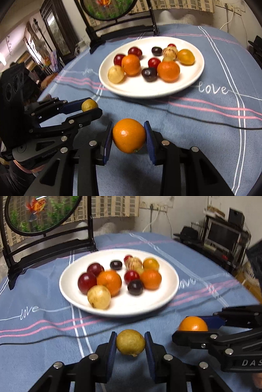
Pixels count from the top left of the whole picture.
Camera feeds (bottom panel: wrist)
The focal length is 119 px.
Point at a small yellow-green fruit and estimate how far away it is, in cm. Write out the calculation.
Position in the image: (131, 344)
Edge pixels: (127, 355), (133, 329)
Apparent size = √((133 - 127)² + (355 - 329)²) = 27 px
True size ≈ 2.5 cm
Distance = focal length × true size / apparent size = 119 × 2.5 / 27 = 11.0 cm
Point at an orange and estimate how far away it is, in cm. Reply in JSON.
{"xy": [193, 324], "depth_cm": 11.9}
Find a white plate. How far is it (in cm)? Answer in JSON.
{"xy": [165, 299], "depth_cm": 17.8}
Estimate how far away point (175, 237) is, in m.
1.185
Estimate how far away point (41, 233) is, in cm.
26.3
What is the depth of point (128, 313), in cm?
15.6
